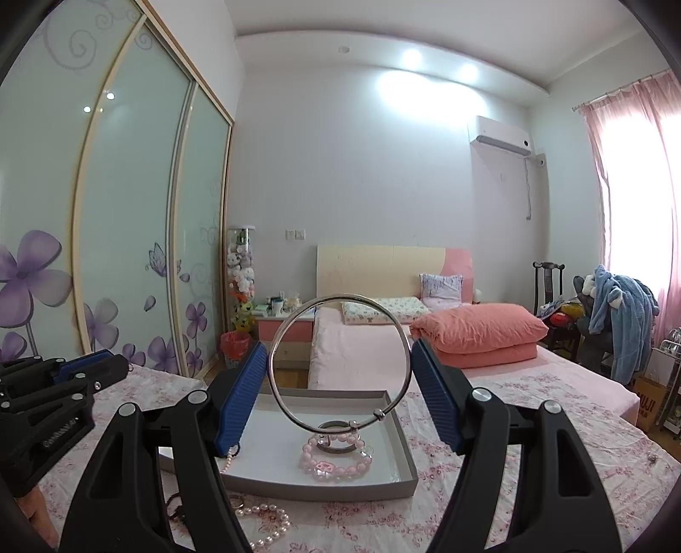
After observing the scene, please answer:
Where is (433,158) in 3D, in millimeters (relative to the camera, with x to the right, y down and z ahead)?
(923, -1165, 2311)

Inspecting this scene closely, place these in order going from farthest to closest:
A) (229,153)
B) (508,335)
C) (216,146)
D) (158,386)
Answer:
1. (229,153)
2. (216,146)
3. (508,335)
4. (158,386)

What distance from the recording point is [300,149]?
88.32 inches

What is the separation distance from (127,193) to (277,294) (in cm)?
158.9

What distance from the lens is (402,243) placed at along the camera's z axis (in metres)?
2.363

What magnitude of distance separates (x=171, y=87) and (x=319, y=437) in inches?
74.51

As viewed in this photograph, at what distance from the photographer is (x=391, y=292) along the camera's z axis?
90.70 inches

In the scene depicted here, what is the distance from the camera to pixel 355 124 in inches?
88.46

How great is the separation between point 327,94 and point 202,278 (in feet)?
6.930

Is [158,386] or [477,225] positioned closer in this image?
[158,386]

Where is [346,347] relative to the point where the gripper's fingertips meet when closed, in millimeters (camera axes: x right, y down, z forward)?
(34, 371, 1331)

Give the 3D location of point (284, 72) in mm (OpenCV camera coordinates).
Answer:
(-596, -2187, 2148)

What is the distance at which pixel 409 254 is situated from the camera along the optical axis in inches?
90.90

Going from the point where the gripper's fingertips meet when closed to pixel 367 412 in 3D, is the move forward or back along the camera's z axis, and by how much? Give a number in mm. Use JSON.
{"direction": "forward", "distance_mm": 256}

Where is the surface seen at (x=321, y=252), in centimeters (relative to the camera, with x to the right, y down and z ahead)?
(-15.6, -20.2, 227.2)

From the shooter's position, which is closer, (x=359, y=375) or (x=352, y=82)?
(x=359, y=375)

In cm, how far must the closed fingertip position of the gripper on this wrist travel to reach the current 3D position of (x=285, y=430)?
28.9

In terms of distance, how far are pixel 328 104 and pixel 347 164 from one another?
0.707m

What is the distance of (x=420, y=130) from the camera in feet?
7.478

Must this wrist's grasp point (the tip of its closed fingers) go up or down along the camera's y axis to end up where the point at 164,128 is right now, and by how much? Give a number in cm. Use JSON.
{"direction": "up", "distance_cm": 93.6}

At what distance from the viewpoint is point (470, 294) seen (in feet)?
7.520

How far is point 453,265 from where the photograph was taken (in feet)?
7.627

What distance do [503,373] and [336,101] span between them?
8.689 feet

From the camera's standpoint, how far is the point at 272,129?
2.208m

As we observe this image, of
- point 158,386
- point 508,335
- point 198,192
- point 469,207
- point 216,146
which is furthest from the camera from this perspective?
point 469,207

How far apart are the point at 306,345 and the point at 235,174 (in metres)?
1.692

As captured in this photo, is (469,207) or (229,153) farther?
(469,207)
